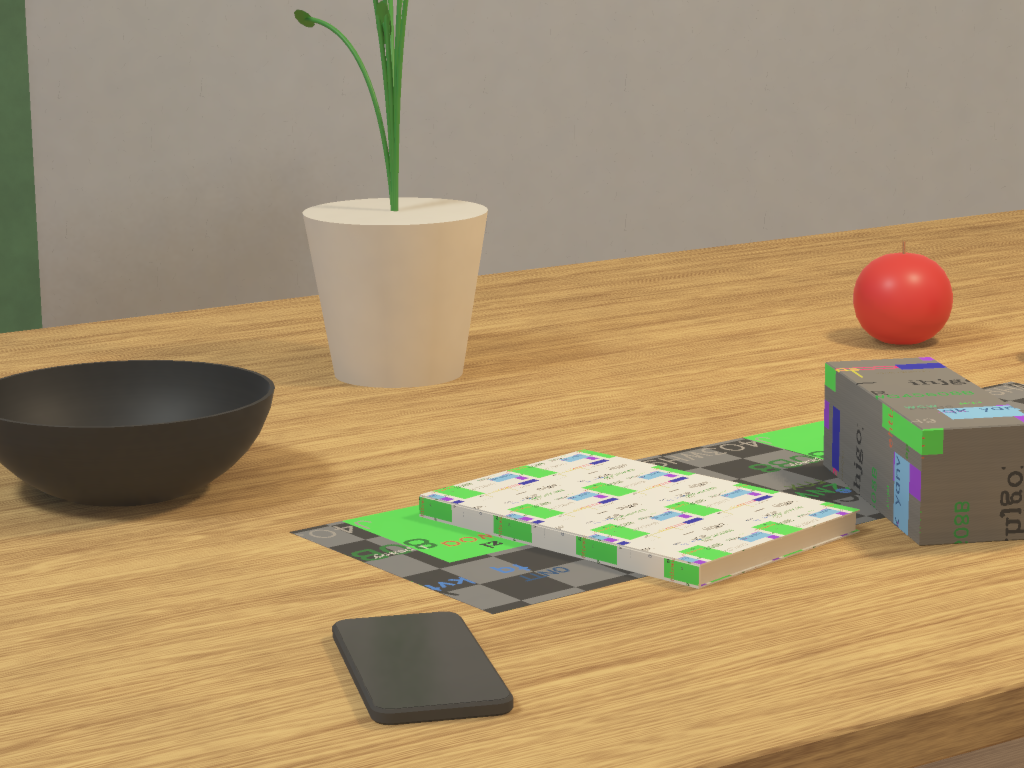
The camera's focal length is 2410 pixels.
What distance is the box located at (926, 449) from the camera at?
The box located at (926, 449) appears at a camera distance of 142 centimeters.

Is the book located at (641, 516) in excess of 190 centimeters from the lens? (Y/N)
N

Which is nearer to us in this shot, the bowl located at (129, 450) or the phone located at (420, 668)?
Weighing the bowl located at (129, 450) against the phone located at (420, 668) for camera distance, the nearer is the phone.

